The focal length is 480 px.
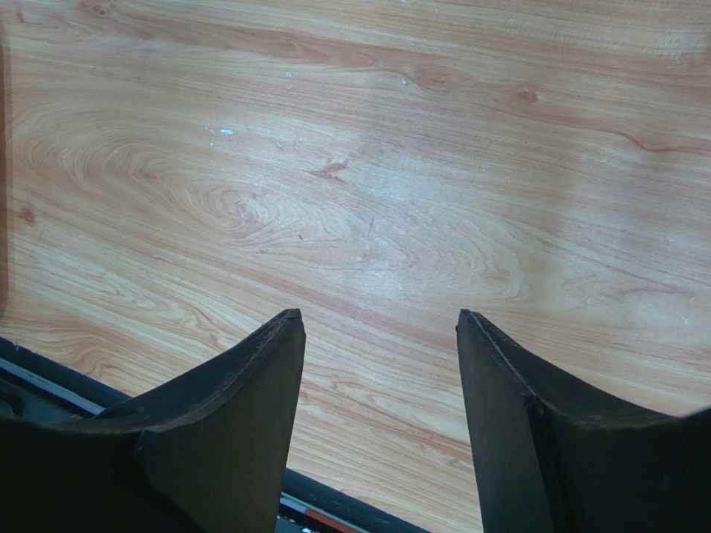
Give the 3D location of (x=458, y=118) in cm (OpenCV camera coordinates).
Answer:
(5.3, -7.6, 24.1)

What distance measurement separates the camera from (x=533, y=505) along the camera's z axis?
71 millimetres

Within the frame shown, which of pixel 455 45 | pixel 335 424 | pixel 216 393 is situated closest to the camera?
pixel 216 393

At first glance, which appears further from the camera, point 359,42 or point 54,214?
point 54,214

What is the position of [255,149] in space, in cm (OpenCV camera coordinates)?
(-6.0, -7.0, 29.0)

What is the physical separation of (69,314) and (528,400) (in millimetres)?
397

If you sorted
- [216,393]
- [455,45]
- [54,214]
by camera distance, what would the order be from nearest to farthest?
[216,393], [455,45], [54,214]

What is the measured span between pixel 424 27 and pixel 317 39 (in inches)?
2.37

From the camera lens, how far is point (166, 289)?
0.340 m

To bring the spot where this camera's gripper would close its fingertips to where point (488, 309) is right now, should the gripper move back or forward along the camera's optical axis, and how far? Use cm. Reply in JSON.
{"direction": "forward", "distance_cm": 10.4}

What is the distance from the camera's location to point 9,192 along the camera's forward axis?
382mm

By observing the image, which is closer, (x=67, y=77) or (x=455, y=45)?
(x=455, y=45)

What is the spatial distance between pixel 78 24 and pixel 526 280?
1.084 feet

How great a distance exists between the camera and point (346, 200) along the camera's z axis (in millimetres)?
274

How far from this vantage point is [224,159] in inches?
11.82

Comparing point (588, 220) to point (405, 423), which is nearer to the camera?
point (588, 220)

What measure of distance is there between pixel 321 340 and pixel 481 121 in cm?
15.8

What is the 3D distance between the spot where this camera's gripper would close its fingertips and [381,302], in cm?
12.8

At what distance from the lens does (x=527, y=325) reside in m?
0.247

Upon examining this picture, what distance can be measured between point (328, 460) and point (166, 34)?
0.289 m

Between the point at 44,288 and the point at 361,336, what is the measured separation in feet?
0.891

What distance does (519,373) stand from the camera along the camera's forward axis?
0.090 meters

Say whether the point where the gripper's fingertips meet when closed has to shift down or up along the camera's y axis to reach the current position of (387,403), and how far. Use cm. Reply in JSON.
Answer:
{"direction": "down", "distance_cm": 6.7}

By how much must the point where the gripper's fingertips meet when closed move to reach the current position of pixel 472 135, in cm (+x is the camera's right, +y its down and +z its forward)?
(5.2, -8.4, 9.0)

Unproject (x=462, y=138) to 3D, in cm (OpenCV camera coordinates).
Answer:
(5.5, -6.6, 24.2)

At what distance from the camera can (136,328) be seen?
14.08 inches

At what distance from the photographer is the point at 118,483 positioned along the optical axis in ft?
0.177
